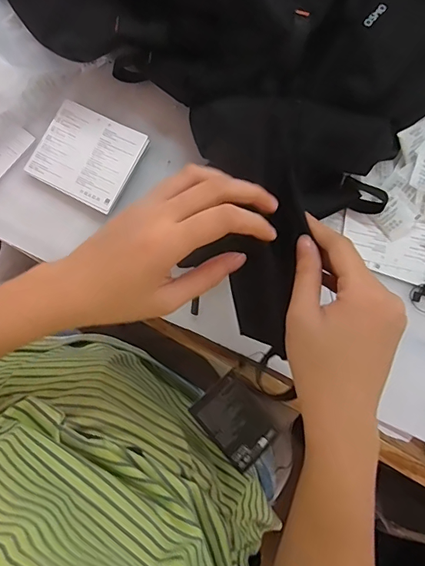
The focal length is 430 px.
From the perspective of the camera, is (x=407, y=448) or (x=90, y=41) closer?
(x=90, y=41)

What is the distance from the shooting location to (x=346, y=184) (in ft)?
1.428

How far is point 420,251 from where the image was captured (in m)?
0.464

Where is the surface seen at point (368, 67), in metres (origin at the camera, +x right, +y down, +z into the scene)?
(0.144, -0.201, 0.395)

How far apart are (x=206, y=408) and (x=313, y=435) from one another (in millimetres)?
105

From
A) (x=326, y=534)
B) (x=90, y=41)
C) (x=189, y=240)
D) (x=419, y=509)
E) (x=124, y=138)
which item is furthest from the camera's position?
(x=419, y=509)

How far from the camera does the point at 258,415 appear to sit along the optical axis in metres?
0.404

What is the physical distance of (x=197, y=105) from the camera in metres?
0.410

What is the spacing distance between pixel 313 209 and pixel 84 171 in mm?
234

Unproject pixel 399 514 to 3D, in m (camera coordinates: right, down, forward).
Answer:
(0.238, 0.296, 0.639)

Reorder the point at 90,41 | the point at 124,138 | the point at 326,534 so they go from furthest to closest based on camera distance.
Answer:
the point at 124,138 > the point at 90,41 > the point at 326,534

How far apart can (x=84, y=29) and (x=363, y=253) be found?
0.349 metres

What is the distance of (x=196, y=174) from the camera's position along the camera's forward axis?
264 millimetres

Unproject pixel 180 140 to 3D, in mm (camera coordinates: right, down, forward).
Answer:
(-36, -156, 456)

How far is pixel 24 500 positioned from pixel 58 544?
0.031 m

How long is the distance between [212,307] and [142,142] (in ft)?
0.598

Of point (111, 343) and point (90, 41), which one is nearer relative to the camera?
point (90, 41)

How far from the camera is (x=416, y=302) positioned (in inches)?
18.31

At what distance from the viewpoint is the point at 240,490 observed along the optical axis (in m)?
0.420

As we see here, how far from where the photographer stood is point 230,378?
1.244 ft

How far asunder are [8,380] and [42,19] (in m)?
0.341

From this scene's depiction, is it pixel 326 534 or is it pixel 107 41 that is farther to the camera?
pixel 107 41

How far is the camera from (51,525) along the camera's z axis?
0.869ft
